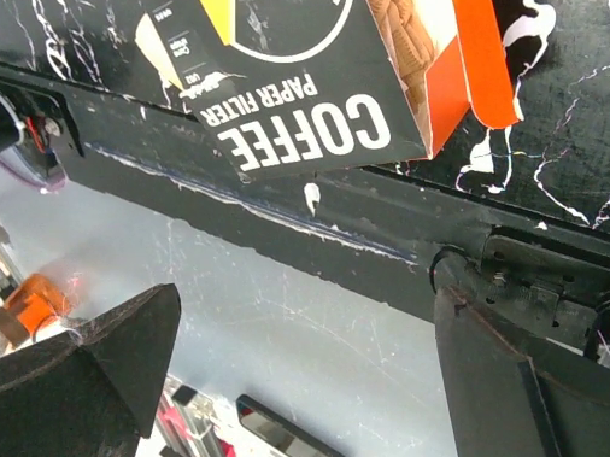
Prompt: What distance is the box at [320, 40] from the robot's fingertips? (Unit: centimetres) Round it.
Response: 13 centimetres

